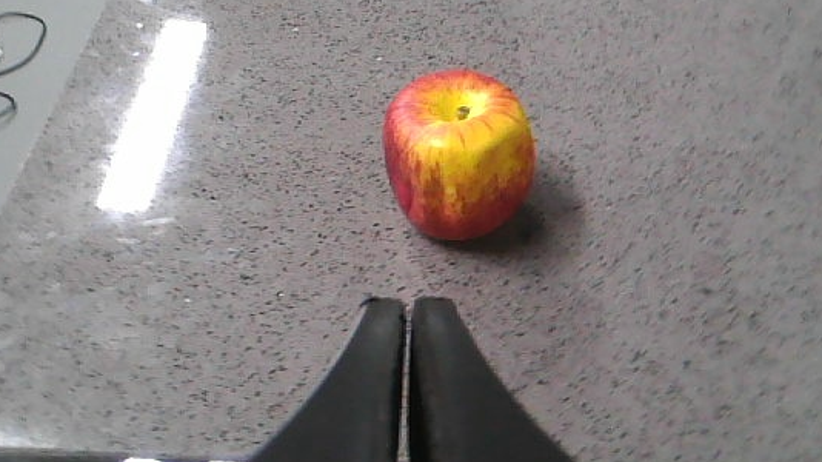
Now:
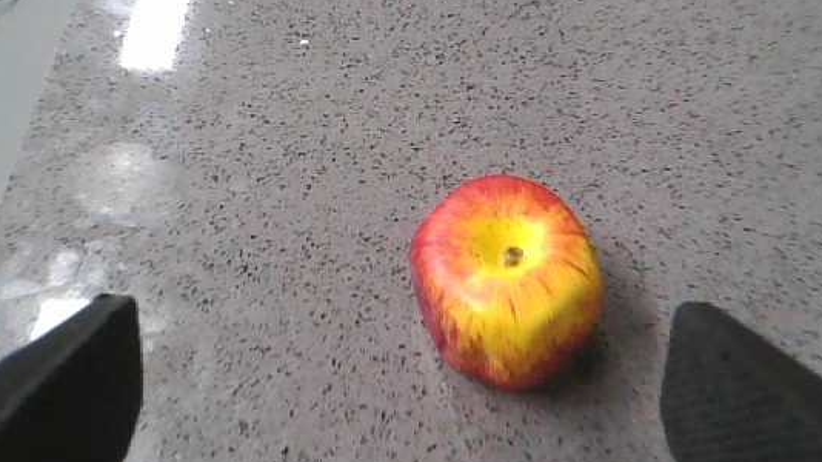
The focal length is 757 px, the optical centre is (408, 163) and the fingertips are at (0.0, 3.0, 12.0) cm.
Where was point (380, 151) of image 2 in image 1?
[358, 99]
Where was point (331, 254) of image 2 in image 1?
[318, 166]
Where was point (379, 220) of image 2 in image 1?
[357, 143]
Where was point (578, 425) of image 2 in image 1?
[520, 272]
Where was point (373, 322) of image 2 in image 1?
[352, 209]
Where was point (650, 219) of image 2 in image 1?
[577, 139]
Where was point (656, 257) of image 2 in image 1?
[582, 163]
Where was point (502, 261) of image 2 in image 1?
[454, 115]
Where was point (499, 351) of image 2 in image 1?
[453, 177]
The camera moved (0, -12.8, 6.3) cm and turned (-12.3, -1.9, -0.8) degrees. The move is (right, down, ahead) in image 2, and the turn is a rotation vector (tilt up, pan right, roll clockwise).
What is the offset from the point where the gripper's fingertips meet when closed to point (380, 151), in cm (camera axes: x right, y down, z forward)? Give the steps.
Same point in image 1: (358, 99)
Lens distortion: small
With the camera's turn undone = (358, 99) rotated by (12.3, 1.9, 0.8) degrees = (384, -71)
Parallax in y = -71 - 151 = -222 px
Pixels from centre = -71 - 163 = -234 px
Depth = (focal length * move down - pixels from centre * move ahead) / parallax = (757 * (-12.8) - (-234) * 6.3) / (-222) = (-9689.6 - (-1474.2)) / (-222) = -8215.4 / (-222) = 37.0 cm
Right of the camera = (x - centre x) * depth / focal length = (380 - 408) * 37.0 / 757 = -1.4 cm
Down from the camera = (y - centre y) * depth / focal length = (151 - 163) * 37.0 / 757 = -0.6 cm
From the fingertips = (right, down, depth) - fingertips = (-1.4, -0.6, 37.0) - (0.0, 3.0, 12.0) = (-1.4, -3.6, 25.0) cm
Would the fingertips close on that exact spot? no
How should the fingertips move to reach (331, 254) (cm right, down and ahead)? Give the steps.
Same point in image 1: (318, 166)
Lens distortion: small
With the camera's turn undone = (318, 166) rotated by (12.3, 1.9, 0.8) degrees = (343, 0)
Parallax in y = 0 - 254 = -254 px
Pixels from centre = 0 - 163 = -163 px
Depth = (focal length * move down - pixels from centre * move ahead) / parallax = (757 * (-12.8) - (-163) * 6.3) / (-254) = (-9689.6 - (-1026.9)) / (-254) = -8662.7 / (-254) = 34.1 cm
Right of the camera = (x - centre x) * depth / focal length = (331 - 408) * 34.1 / 757 = -3.5 cm
Down from the camera = (y - centre y) * depth / focal length = (254 - 163) * 34.1 / 757 = 4.1 cm
From the fingertips = (right, down, depth) - fingertips = (-3.5, 4.1, 34.1) - (0.0, 3.0, 12.0) = (-3.5, 1.1, 22.1) cm
Would the fingertips close on that exact spot? no
